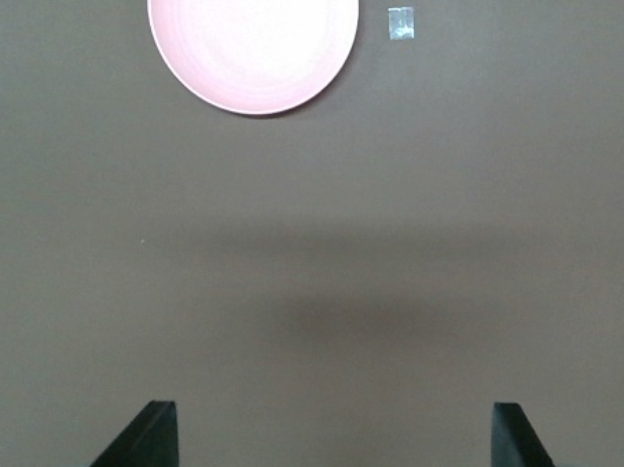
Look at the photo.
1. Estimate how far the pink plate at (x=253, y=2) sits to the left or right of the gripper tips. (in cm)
left 10.2
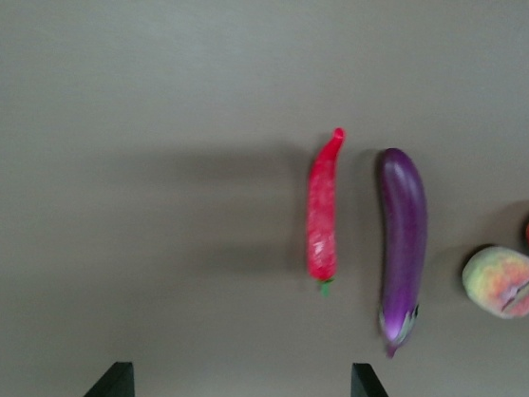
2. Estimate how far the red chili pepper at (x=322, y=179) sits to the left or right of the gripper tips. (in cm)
right 6.3
